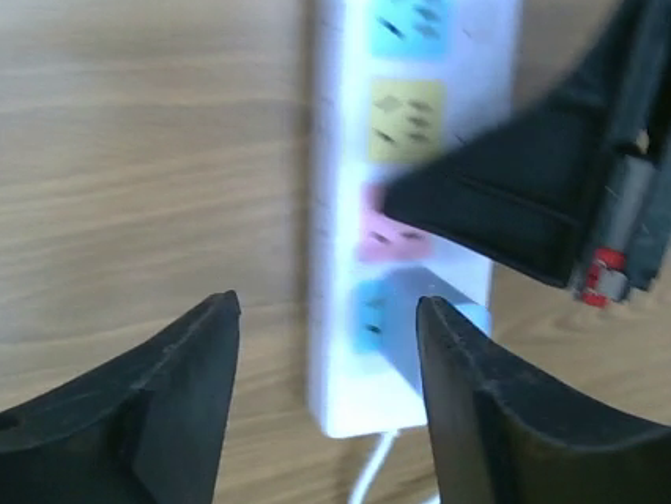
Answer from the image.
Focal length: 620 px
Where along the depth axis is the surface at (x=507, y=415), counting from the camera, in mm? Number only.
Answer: 75
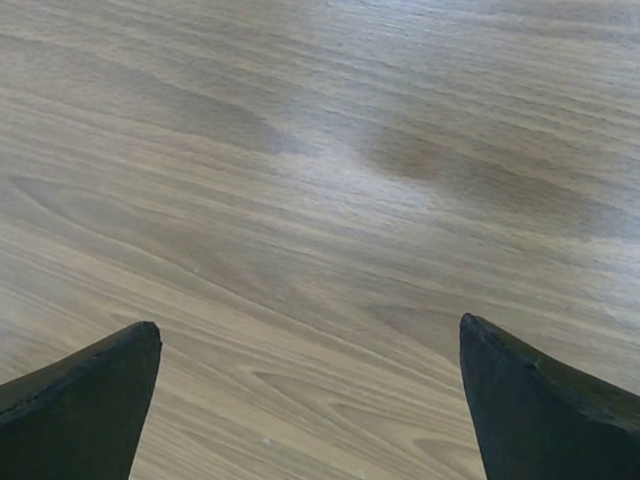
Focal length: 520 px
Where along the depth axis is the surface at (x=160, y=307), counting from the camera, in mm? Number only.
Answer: 288
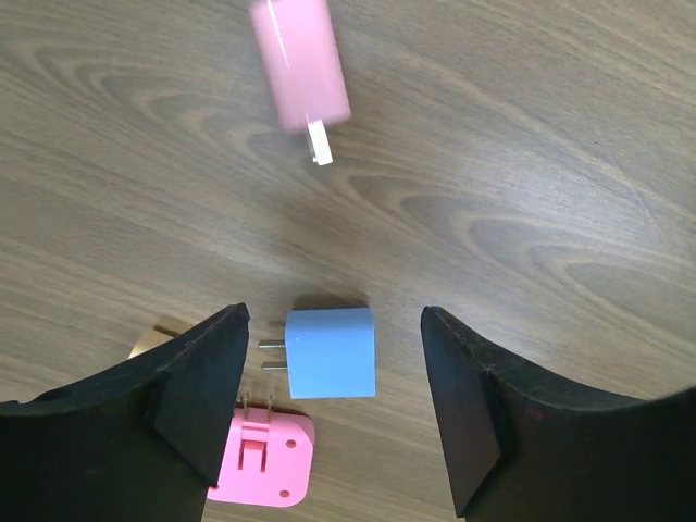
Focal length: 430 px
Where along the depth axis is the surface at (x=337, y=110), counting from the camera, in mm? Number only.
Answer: 164
